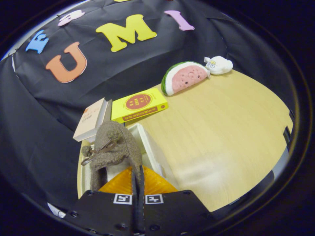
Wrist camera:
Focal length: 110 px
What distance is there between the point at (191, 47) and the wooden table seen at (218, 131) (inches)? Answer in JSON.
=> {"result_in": 31.0}
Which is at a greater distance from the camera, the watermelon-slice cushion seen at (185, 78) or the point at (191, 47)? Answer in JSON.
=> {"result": "point at (191, 47)"}
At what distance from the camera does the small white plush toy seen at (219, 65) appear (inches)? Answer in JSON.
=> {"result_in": 19.0}
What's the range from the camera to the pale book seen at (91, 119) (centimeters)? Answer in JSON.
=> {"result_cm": 43.8}
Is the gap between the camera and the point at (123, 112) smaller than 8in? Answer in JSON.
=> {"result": false}
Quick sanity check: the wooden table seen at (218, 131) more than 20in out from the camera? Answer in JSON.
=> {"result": false}
